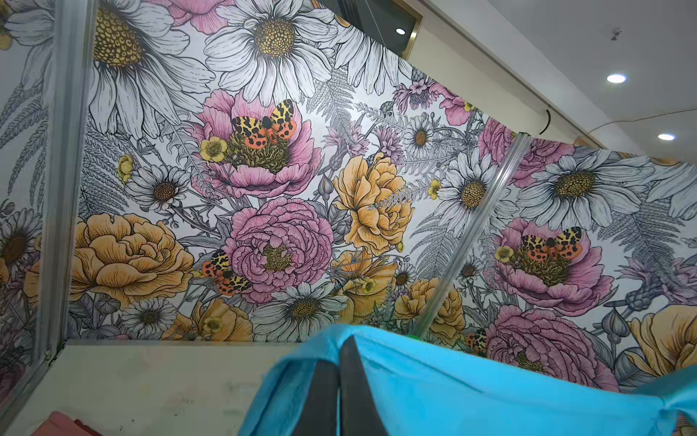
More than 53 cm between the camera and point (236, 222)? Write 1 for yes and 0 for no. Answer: 1
